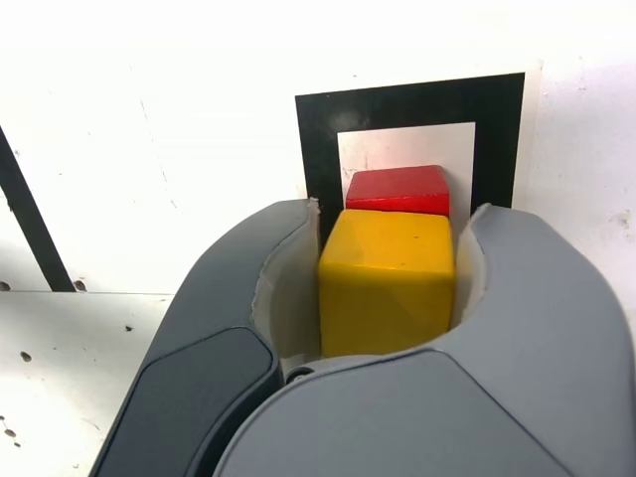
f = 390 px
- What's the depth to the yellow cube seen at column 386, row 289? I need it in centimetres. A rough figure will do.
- It's 12 centimeters away.
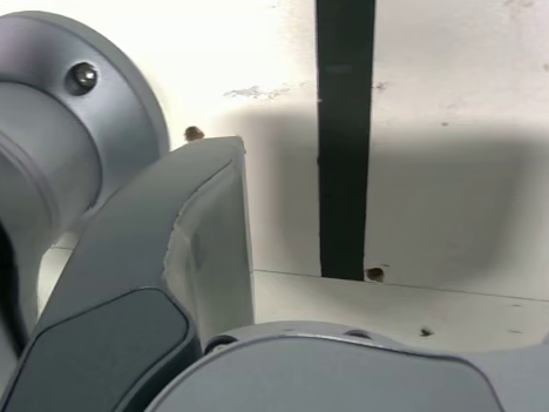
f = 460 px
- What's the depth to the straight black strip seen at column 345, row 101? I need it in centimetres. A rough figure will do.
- It's 17 centimeters away.
